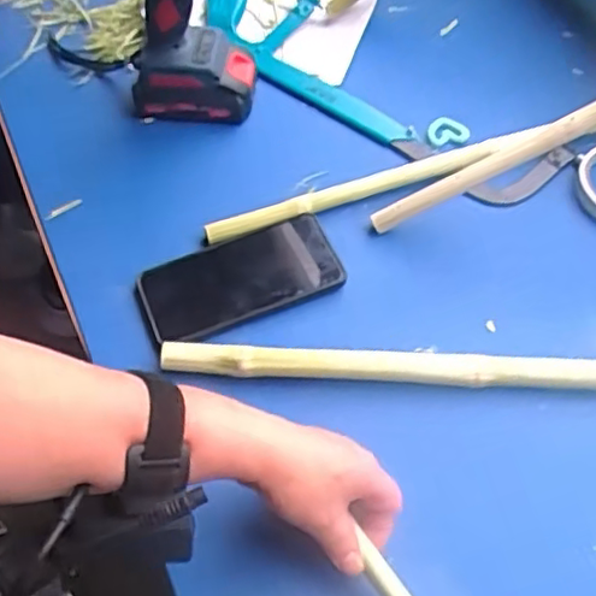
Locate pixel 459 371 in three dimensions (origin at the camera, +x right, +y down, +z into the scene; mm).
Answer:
(120, 55, 567)

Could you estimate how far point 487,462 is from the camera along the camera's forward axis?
0.545 meters

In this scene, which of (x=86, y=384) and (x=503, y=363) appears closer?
(x=86, y=384)

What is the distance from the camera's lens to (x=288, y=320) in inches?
23.79

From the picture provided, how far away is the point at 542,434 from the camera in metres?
0.553

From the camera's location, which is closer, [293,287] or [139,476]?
[139,476]

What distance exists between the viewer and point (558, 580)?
0.511 meters

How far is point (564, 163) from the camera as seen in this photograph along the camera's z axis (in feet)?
2.237

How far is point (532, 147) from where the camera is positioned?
0.610 meters

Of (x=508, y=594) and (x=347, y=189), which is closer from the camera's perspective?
(x=508, y=594)

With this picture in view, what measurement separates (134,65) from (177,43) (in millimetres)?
65

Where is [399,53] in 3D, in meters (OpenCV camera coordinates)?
(0.107, -0.265, 0.801)

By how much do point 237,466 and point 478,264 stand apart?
12.52 inches

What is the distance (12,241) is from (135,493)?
132.3 cm

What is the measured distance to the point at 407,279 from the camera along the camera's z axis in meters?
0.636

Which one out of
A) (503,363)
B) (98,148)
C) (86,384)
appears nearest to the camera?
(86,384)

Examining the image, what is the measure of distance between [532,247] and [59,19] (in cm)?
54.5

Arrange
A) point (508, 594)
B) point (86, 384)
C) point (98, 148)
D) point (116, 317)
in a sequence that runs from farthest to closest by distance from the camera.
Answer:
point (98, 148) → point (116, 317) → point (508, 594) → point (86, 384)

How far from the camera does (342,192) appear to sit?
2.168 ft

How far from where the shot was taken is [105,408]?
38.4 centimetres

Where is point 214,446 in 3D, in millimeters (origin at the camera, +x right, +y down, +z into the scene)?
(-47, 82, 409)

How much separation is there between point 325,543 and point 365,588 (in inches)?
1.70

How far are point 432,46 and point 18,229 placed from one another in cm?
108.0
